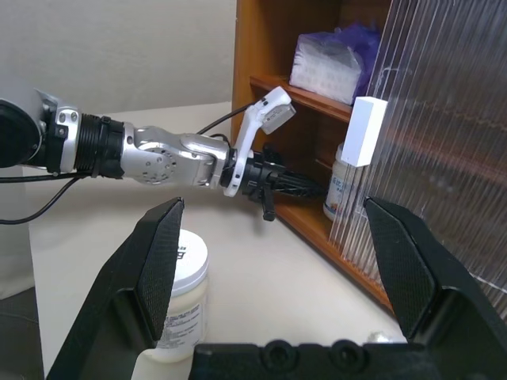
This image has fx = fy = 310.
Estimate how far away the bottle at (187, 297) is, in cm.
23.8
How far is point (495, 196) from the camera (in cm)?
20.7
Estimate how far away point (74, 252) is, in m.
0.327
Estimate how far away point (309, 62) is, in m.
0.341
